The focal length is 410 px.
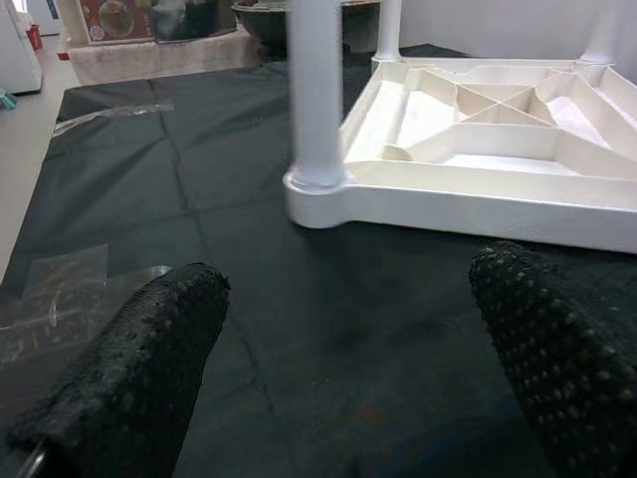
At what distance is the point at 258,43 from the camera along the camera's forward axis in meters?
1.06

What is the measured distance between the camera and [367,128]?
0.44 metres

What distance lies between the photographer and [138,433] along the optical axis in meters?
0.06

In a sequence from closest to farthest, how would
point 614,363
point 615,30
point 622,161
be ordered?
point 614,363 < point 622,161 < point 615,30

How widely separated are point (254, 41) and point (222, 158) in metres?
0.84

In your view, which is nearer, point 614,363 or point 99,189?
point 614,363

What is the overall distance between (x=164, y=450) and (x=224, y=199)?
294 millimetres

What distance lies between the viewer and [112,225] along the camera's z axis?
1.033ft

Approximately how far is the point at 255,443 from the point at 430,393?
0.08m

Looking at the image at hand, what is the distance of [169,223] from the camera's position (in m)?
0.32

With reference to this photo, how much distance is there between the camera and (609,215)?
25.7 cm

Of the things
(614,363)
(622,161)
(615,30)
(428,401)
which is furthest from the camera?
(615,30)

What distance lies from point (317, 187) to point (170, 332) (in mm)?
232

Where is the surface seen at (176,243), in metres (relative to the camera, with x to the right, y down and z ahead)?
(-0.105, 0.004, 0.294)

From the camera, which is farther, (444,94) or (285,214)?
(444,94)

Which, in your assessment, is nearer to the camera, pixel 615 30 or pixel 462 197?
pixel 462 197

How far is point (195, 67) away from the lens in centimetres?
117.6

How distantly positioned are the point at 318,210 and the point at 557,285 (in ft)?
0.77

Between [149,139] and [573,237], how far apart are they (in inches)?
16.95

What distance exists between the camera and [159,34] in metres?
1.10

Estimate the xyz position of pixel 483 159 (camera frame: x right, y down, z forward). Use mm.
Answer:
(150, -73, 378)

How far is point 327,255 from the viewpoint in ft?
0.92

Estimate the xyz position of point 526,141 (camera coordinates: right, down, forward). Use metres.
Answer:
(0.187, -0.089, 0.373)
